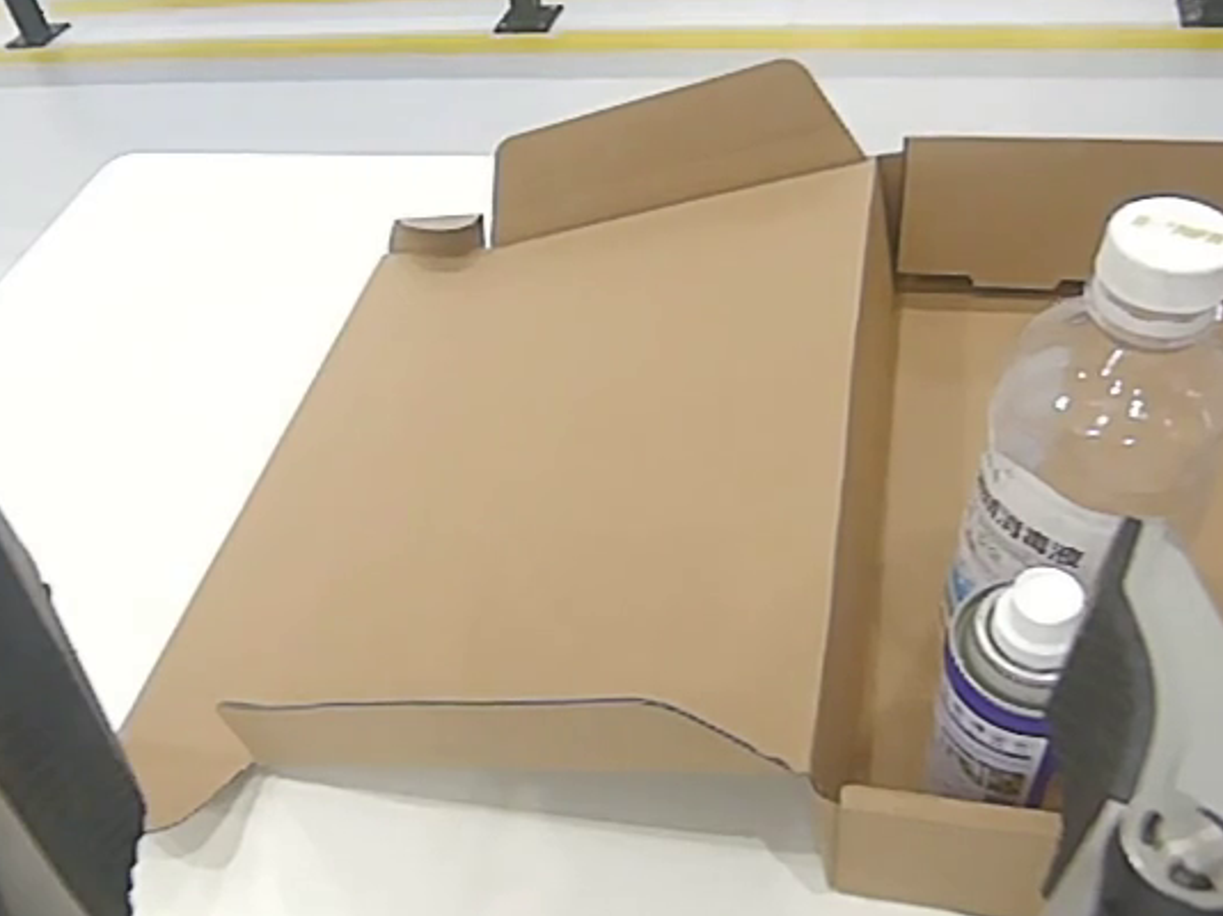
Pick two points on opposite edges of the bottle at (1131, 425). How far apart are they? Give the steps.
True span ≈ 5.6 cm
Edge pixels: (1001, 380), (1219, 456)
Span in the image = sqrt((1219 - 1001)^2 + (456 - 380)^2) = 231 px
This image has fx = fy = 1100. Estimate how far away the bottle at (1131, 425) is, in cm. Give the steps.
Distance = focal length * true span / span in the image = 1100 * 5.6 / 231 = 26.7 cm
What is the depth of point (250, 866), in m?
0.38
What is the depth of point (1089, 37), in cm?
208.9
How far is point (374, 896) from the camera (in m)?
0.37
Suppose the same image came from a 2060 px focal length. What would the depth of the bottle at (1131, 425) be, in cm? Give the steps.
Distance = focal length * true span / span in the image = 2060 * 5.6 / 231 = 49.9 cm
